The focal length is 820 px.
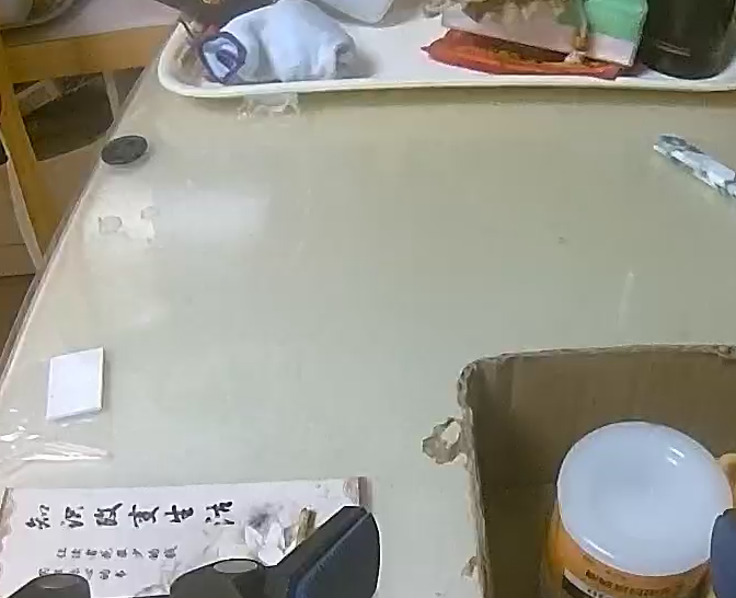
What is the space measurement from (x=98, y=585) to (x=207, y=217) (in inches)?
8.59

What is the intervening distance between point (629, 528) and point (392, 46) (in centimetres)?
42.5

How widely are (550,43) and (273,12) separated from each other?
0.604 feet

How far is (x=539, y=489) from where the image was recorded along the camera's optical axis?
29.0cm

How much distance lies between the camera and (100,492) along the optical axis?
0.314m

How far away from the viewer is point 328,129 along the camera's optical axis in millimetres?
495

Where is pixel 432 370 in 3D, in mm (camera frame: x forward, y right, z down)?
(350, 27, 31)

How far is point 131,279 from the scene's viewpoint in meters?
0.410

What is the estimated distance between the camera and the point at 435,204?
434 mm

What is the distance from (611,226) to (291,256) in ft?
0.546

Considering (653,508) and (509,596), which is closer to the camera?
(653,508)

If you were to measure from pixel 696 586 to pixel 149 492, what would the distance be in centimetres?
20.9

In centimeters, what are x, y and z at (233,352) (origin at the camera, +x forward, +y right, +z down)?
(36.7, -6.1, 2.3)

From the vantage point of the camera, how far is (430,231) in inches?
16.45

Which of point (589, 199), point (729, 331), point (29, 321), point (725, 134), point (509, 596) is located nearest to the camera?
point (509, 596)

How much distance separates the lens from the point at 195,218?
443 millimetres

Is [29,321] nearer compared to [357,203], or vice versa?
[29,321]

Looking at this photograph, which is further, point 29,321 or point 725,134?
point 725,134

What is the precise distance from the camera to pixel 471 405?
252 millimetres

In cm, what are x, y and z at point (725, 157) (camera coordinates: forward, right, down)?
(45.5, 21.3, -8.9)

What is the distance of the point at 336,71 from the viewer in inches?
20.02

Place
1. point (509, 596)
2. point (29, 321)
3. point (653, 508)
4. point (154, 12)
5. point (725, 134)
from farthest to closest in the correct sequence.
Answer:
point (154, 12)
point (725, 134)
point (29, 321)
point (509, 596)
point (653, 508)

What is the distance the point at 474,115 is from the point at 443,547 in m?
0.295
